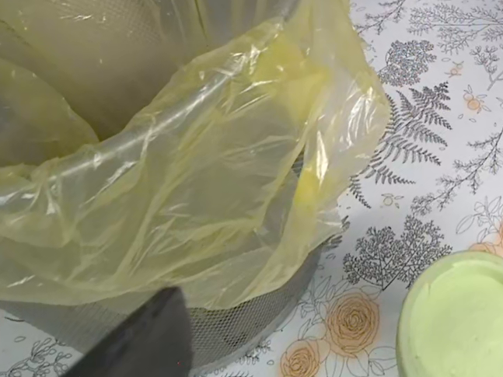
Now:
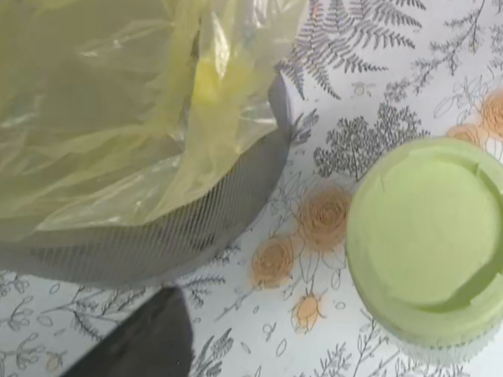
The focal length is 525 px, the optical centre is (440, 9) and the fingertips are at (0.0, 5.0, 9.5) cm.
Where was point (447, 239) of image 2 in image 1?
[485, 344]
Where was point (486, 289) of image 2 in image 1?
out of view
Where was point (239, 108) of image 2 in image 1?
[317, 211]
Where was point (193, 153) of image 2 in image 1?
[284, 247]
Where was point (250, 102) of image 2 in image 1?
[325, 206]
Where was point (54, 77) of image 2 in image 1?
[202, 175]
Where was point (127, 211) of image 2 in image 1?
[214, 296]
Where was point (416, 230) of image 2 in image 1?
[458, 334]
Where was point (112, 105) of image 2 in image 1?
[235, 201]
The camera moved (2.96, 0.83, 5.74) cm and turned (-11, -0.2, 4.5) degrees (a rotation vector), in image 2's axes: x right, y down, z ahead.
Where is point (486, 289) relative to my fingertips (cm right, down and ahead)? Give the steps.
Same point in image 1: out of view, so can't triangulate
Estimated depth ≈ 21.3 cm
Right of the camera ≈ 1.8 cm
Down from the camera ≈ 10.7 cm
From the fingertips = (right, down, depth) − fingertips = (1.8, 10.7, 21.3) − (0.0, 5.0, 9.5) = (1.8, 5.7, 11.8) cm
Would the fingertips close on that exact spot? no
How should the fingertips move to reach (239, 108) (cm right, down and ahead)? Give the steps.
Same point in image 1: (317, 211)
Lens distortion: small
Without the rotation = (317, 211) rotated by (11, 0.2, -4.5) degrees = (337, 110)
Shift in x = 337 − 239 = 98 px
Pixels from centre = 337 − 440 = -103 px
Depth = (focal length × move right − pixels from centre × move ahead) ÷ shift = (525 × 2.96 − (-103) × 5.74) ÷ 98 = (1554 − (-591.22)) ÷ 98 = 2145.22 ÷ 98 = 21.9 cm
Right of the camera ≈ -8.4 cm
Down from the camera ≈ 3.9 cm
From the fingertips = (right, down, depth) − fingertips = (-8.4, 3.9, 21.9) − (0.0, 5.0, 9.5) = (-8.4, -1.1, 12.4) cm
Would the fingertips close on that exact spot? no
